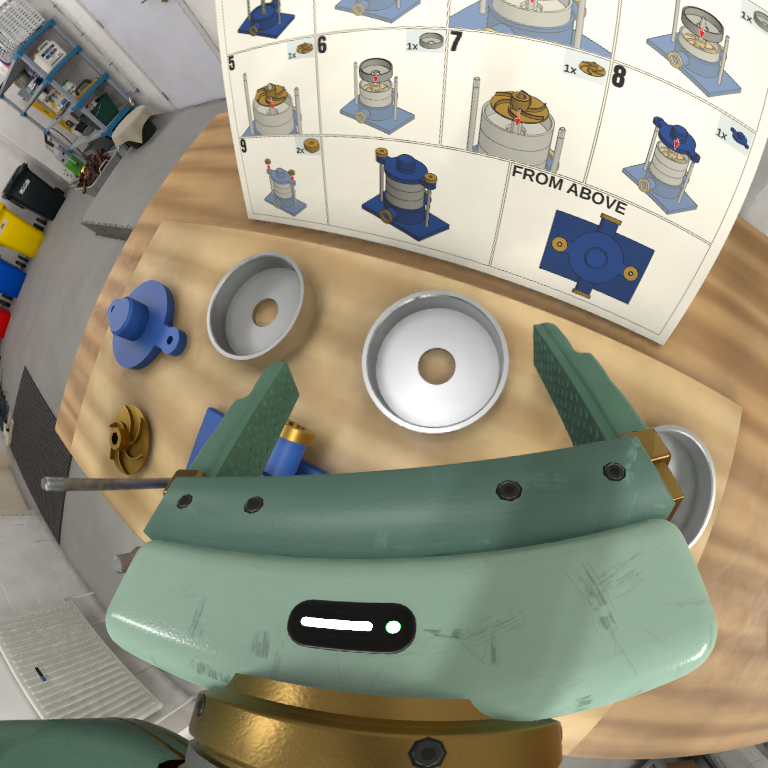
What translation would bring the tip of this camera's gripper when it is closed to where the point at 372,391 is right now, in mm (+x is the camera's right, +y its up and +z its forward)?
(-18, -15, 73)

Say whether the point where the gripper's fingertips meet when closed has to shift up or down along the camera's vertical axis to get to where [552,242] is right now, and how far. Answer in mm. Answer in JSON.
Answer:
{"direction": "up", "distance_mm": 91}

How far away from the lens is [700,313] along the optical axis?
0.214 meters

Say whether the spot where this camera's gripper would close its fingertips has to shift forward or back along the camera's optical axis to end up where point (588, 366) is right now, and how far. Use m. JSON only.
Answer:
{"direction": "back", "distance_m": 0.051}

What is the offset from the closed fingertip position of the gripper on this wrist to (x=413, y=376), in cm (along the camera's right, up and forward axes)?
(1.0, -0.5, 9.2)

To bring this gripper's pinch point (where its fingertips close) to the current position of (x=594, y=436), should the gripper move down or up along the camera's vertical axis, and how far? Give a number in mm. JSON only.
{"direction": "down", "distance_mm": 24}

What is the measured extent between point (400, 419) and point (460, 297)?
0.296ft

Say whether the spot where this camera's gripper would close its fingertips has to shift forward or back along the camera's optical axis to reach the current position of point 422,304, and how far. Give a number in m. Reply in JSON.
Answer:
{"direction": "forward", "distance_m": 0.090}

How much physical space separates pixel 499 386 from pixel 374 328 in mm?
91

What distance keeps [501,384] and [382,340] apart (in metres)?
0.092

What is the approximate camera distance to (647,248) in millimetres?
176

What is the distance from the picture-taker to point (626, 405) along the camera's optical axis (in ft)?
0.269

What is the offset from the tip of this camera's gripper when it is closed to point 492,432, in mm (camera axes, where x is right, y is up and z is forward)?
(64, -44, 79)

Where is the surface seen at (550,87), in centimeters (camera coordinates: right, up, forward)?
(9.9, 17.7, 13.6)

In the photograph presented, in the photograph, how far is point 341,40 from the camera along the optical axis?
158 mm

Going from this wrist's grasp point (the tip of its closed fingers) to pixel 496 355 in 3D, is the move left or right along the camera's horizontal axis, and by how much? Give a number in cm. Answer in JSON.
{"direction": "right", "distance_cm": 6.8}

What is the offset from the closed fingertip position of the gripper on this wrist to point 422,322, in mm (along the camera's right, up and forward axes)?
(17, 35, 98)

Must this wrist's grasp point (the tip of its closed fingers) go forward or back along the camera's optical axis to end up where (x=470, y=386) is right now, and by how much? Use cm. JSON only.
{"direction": "forward", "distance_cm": 8.1}

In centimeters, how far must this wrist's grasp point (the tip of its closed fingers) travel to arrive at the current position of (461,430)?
10.3

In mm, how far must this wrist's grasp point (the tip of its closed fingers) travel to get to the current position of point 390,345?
102
